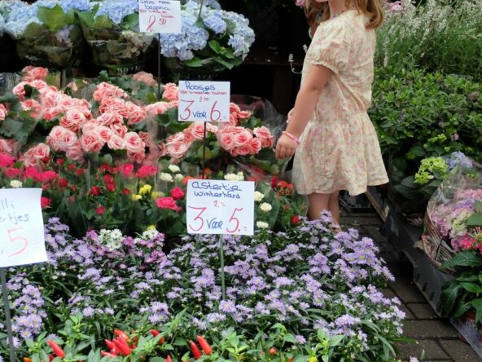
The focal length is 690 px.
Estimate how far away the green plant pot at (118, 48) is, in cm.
356.4
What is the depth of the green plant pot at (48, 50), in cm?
352.3
